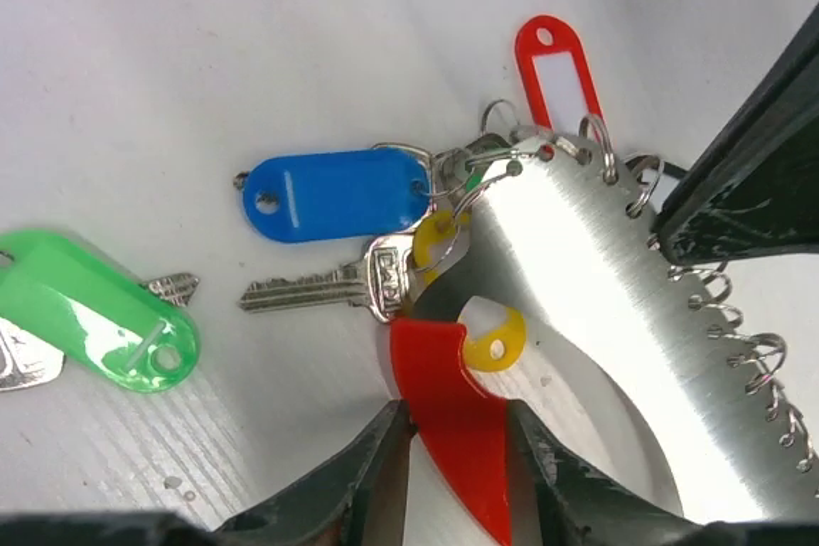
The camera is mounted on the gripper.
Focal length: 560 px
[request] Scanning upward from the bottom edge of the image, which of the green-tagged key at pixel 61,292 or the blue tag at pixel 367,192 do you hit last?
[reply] the blue tag
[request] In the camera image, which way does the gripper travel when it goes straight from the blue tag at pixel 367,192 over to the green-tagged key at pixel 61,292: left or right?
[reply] left
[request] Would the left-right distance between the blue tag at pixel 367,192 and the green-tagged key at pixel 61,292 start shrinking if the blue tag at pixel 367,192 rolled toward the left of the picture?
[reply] yes
